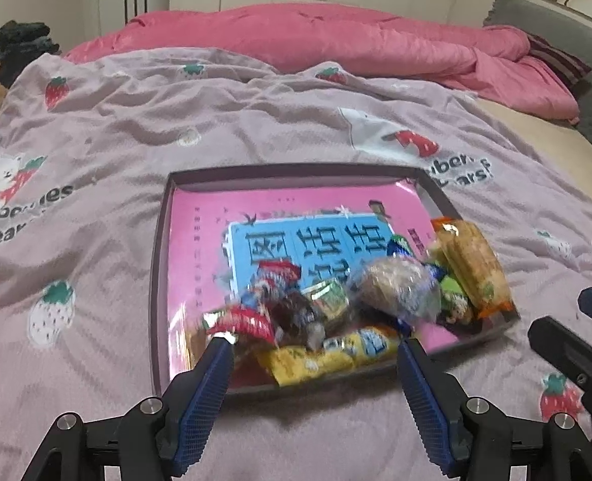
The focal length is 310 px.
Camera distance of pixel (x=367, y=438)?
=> 18.0 centimetres
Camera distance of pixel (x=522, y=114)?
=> 81.5 centimetres
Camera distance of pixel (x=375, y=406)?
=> 19.7 centimetres
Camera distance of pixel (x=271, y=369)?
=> 17.3 centimetres
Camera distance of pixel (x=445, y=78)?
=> 78.7 centimetres
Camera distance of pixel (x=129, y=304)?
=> 22.9 centimetres
